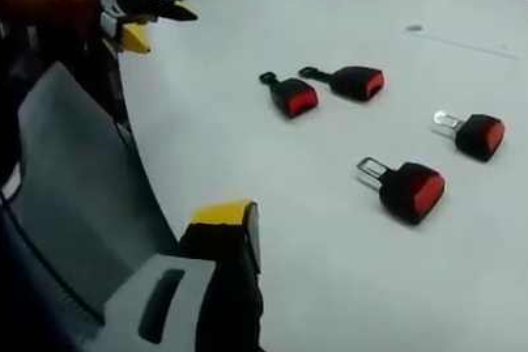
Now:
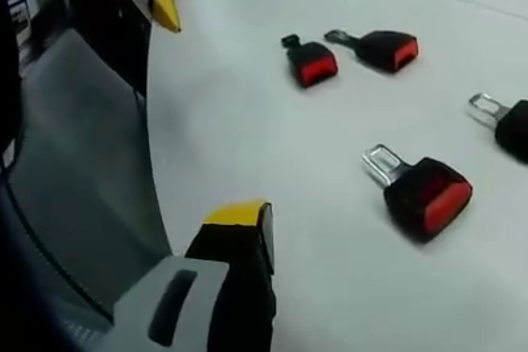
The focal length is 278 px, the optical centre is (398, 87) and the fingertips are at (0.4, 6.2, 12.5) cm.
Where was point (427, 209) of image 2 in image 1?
[415, 197]
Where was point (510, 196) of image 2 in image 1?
[474, 186]
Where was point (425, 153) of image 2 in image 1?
[405, 160]
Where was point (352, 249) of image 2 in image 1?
[359, 237]
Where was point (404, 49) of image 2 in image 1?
[373, 81]
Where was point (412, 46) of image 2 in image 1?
[379, 78]
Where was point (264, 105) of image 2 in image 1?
[255, 134]
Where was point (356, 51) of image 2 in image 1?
[330, 85]
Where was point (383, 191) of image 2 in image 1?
[377, 191]
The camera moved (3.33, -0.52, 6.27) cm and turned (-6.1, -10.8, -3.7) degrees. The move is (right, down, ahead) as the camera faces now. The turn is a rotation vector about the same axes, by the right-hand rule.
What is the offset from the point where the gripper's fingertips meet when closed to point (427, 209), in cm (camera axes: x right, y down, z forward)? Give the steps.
Match in image 1: (415, 197)
Lens distortion: small
Without the rotation = (415, 197) rotated by (6.1, 10.8, 3.7) degrees = (461, 169)
Shift in y = 169 − 209 = -40 px
Pixels from centre = 169 − 87 = 82 px
Depth = (focal length × move down − pixels from centre × move ahead) ÷ shift = (278 × (-0.52) − 82 × 6.27) ÷ (-40) = (-144.56 − 514.14) ÷ (-40) = -658.7 ÷ (-40) = 16.5 cm
Right of the camera ≈ 1.9 cm
Down from the camera ≈ 7.8 cm
From the fingertips = (right, down, depth) − fingertips = (1.9, 7.8, 16.5) − (0.4, 6.2, 12.5) = (1.5, 1.6, 4.0) cm
Between the fingers? no
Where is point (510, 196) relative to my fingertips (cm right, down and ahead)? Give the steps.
Match in image 1: (474, 186)
Lens distortion: too large to triangulate
Depth ≈ 19.0 cm
Right of the camera ≈ 8.7 cm
Down from the camera ≈ 8.5 cm
From the fingertips = (right, down, depth) − fingertips = (8.7, 8.5, 19.0) − (0.4, 6.2, 12.5) = (8.3, 2.3, 6.5) cm
Between the fingers? no
